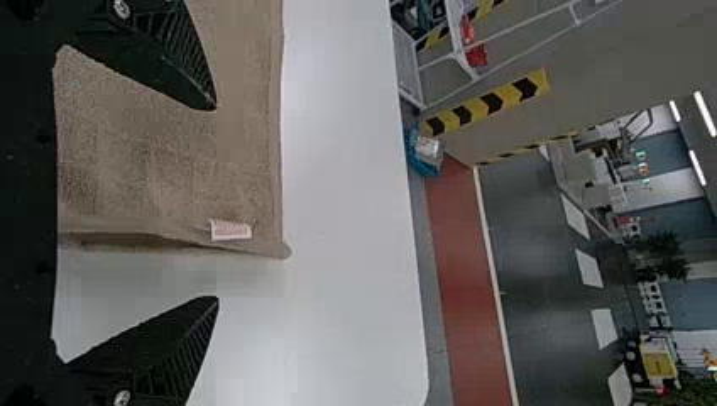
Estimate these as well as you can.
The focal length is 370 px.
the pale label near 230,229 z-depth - 0.238 m
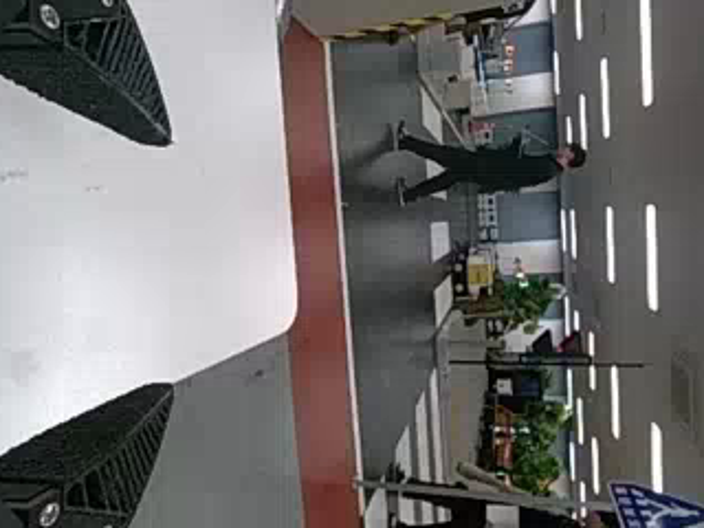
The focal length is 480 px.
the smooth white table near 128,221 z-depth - 0.320 m
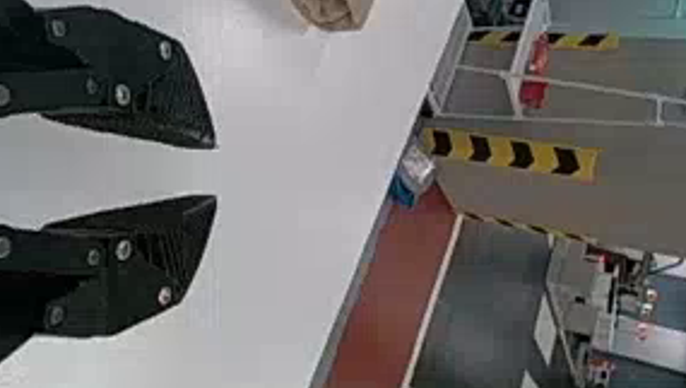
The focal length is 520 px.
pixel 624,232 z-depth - 2.401 m
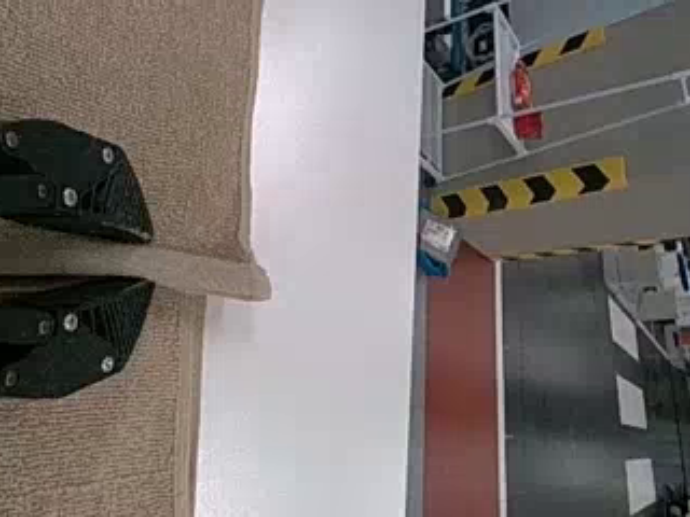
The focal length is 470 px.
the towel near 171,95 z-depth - 0.238 m
